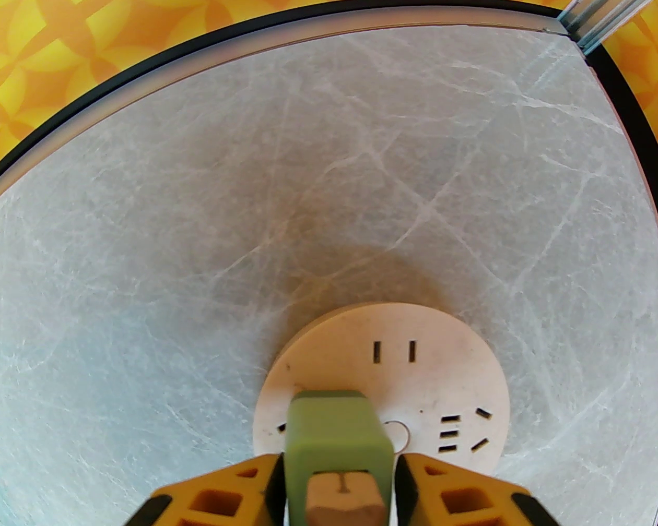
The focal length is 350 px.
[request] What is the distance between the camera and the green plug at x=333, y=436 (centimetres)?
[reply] The depth is 8.0 centimetres.
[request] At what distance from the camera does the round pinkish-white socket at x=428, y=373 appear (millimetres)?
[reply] Close to 114 millimetres.
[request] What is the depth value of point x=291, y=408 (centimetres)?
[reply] Estimated at 10.2 centimetres.
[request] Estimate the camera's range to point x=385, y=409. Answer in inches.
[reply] Depth: 4.4 inches.
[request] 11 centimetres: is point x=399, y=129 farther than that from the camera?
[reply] yes
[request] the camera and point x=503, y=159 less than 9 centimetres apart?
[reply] no
